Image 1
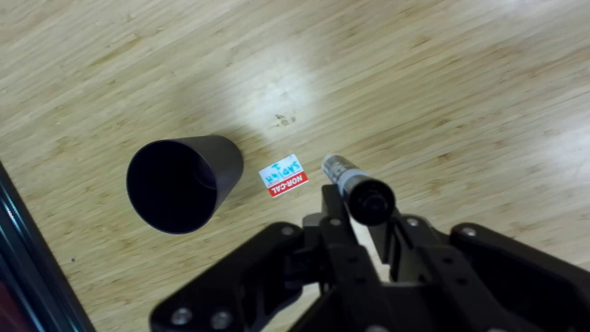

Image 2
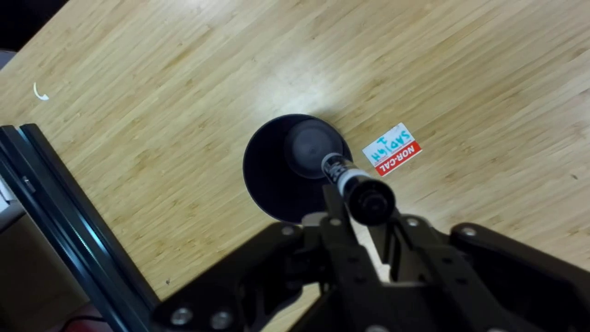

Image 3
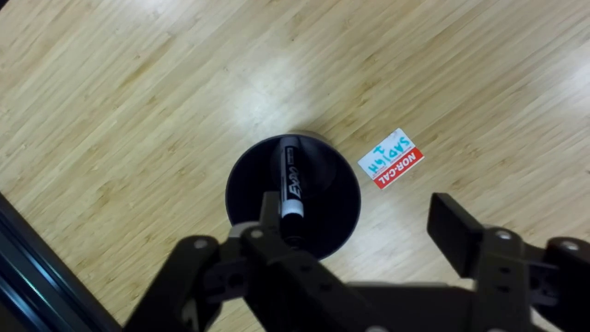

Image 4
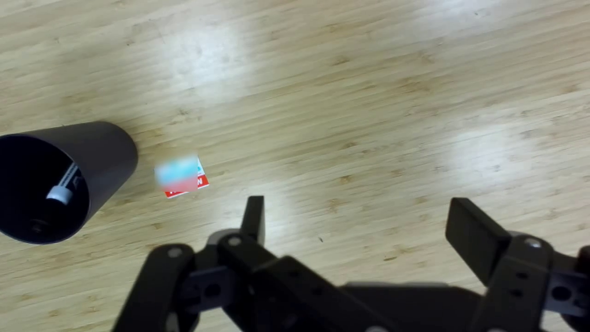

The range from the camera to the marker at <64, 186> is 30.7 centimeters.
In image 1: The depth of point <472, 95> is 35.7 centimeters.
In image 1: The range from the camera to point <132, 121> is 41.7 centimeters.
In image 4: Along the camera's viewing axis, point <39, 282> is 41.1 centimeters out.
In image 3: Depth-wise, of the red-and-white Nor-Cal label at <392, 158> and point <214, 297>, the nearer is point <214, 297>.
